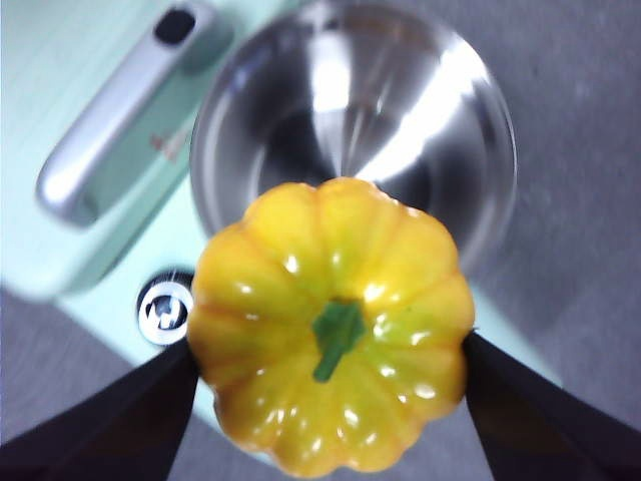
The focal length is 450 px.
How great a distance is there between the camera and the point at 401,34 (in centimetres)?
22.4

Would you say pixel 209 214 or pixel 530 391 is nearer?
pixel 530 391

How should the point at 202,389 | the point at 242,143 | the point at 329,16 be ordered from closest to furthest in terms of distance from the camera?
the point at 329,16 → the point at 242,143 → the point at 202,389

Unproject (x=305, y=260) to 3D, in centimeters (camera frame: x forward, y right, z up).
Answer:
(10.2, -0.5, -0.5)

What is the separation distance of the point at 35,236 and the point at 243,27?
172 millimetres

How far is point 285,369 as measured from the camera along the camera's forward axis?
0.101 meters

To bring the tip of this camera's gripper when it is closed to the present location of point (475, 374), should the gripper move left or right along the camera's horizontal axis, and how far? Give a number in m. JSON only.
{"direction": "right", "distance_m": 0.034}

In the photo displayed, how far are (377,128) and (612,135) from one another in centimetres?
22.3

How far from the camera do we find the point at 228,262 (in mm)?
103

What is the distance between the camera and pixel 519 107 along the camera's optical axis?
367mm

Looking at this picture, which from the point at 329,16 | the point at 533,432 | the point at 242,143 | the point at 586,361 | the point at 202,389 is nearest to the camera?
the point at 533,432

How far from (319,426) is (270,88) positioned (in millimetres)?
194

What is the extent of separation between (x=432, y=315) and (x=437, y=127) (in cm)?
17.0

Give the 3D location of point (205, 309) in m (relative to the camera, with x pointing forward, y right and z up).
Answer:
(0.104, -0.028, -0.016)

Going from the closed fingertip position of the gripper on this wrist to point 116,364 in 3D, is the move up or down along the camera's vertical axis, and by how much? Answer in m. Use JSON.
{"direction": "down", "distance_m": 0.065}

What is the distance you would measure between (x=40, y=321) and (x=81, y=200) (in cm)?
15.9

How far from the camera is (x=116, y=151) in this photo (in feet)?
0.840

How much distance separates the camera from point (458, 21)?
0.368 metres

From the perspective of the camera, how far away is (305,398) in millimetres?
100

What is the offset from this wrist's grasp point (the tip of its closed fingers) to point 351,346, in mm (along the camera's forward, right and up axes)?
(-25, 4, 6)

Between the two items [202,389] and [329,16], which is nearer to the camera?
[329,16]

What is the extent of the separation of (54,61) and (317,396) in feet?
0.868

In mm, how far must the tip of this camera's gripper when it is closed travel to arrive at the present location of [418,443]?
270

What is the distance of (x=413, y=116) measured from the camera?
257 millimetres

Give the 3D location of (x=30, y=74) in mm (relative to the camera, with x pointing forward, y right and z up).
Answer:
(262, -173, 95)

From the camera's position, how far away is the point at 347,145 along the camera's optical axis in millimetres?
281

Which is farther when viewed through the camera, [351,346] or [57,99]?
[57,99]
